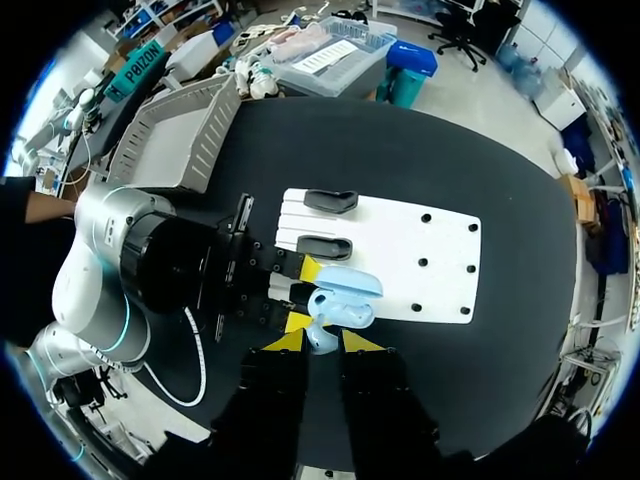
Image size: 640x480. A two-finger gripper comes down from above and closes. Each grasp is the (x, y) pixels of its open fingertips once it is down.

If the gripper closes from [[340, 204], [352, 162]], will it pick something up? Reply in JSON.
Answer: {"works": false, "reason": "finger_hits_object"}

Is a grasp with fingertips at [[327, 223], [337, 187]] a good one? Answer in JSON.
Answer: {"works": true}

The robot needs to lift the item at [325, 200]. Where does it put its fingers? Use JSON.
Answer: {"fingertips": [[329, 222], [333, 188]]}

